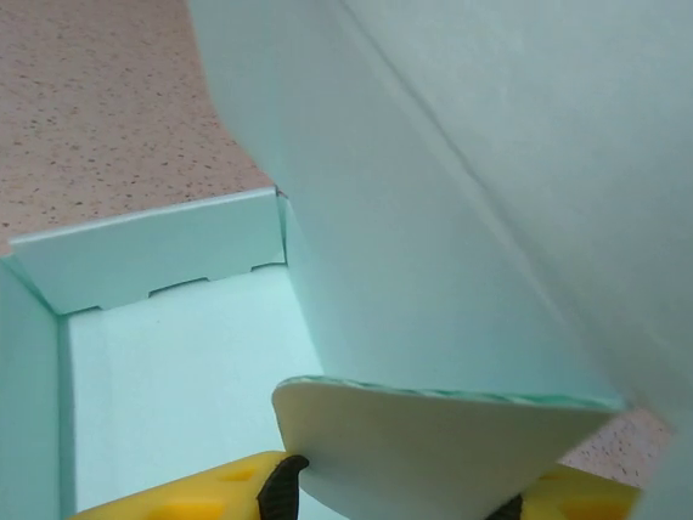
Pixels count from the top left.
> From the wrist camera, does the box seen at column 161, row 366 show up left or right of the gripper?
left
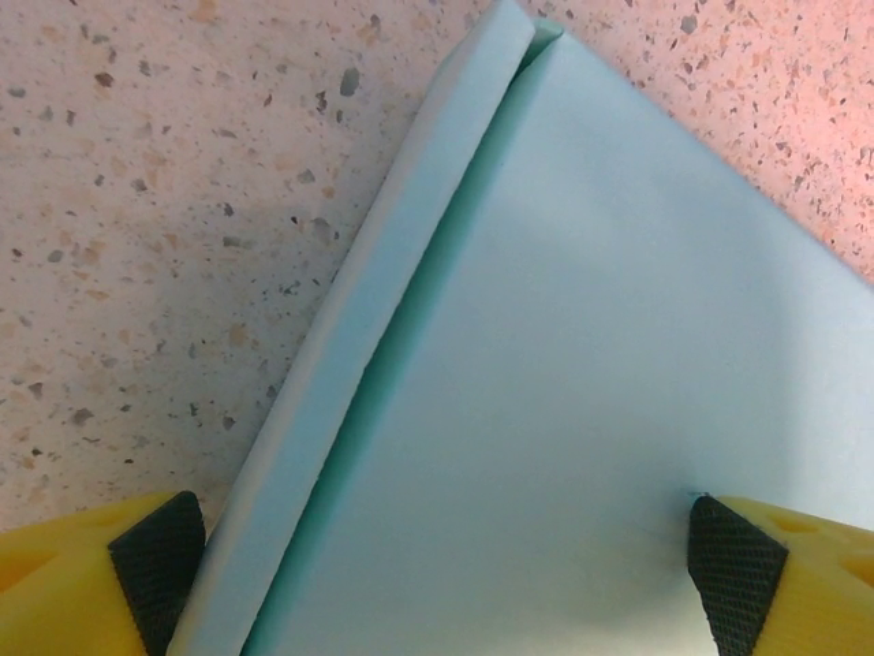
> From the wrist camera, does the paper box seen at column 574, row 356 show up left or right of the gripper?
right
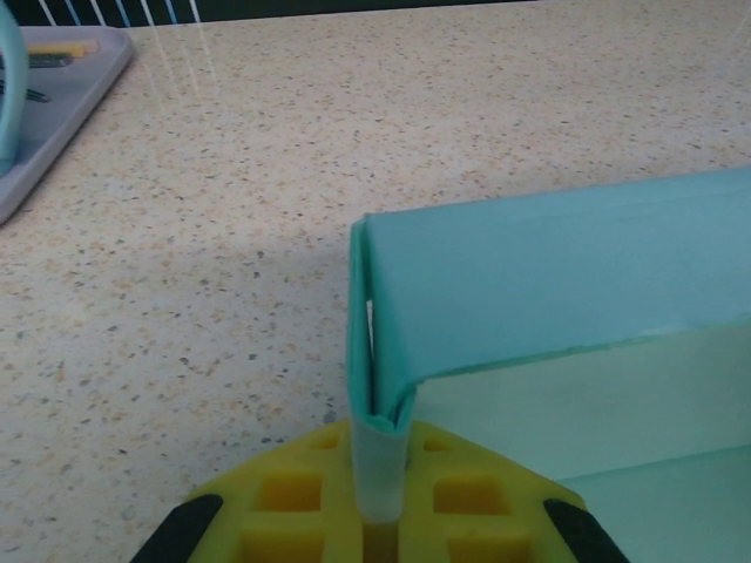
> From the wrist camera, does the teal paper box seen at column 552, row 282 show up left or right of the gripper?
right
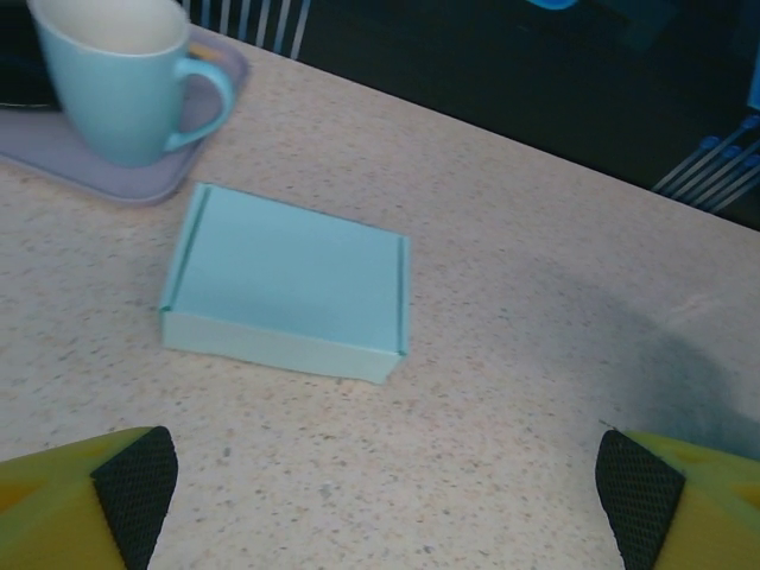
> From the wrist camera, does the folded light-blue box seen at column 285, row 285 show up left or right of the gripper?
left
